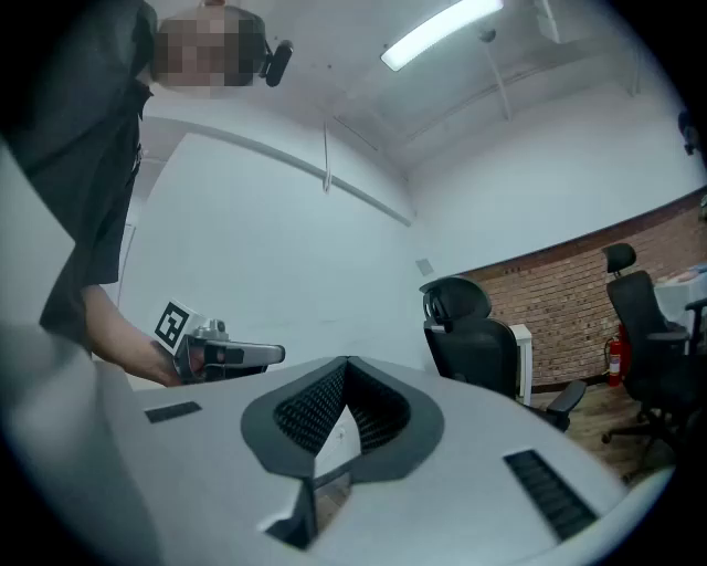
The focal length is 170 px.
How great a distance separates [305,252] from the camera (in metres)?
1.006

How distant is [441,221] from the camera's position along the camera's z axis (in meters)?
1.940

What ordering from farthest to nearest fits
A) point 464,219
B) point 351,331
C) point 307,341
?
point 464,219
point 351,331
point 307,341

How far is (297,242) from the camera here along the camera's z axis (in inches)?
38.88

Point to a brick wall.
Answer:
(573, 293)

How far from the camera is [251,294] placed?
743 mm

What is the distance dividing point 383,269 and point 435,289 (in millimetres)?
903

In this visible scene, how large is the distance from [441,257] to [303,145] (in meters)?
1.900

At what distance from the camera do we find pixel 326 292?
1.030 metres

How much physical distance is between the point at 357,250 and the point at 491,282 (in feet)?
5.051

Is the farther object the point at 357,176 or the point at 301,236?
the point at 357,176

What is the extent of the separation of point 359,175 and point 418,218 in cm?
108.7

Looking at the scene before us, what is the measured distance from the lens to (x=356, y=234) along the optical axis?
1.360m

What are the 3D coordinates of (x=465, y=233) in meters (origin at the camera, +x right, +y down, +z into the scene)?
(1.308, -0.522, 1.706)

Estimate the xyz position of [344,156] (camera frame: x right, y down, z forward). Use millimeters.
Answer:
(-96, -1234, 1468)

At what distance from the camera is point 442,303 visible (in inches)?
23.21

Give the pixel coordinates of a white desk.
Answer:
[519,333]

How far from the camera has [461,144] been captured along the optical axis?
5.539 ft

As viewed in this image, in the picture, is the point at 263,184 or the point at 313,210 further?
the point at 313,210
